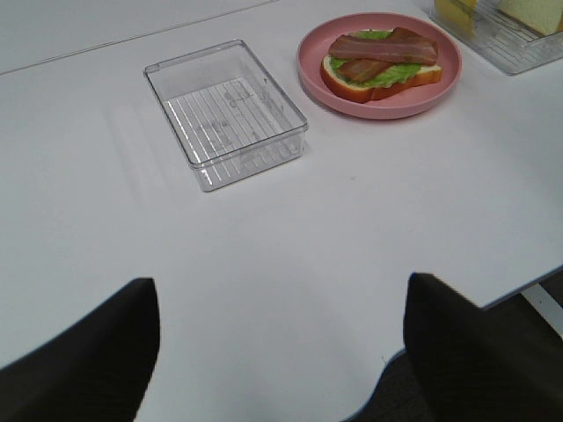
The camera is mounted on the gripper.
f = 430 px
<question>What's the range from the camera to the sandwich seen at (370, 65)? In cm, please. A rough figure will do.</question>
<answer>55 cm</answer>
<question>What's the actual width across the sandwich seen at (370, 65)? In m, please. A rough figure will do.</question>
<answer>0.15 m</answer>
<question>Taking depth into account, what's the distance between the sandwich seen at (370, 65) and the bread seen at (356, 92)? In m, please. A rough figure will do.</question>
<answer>0.04 m</answer>
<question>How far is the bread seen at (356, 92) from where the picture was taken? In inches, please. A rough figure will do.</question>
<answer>21 in</answer>
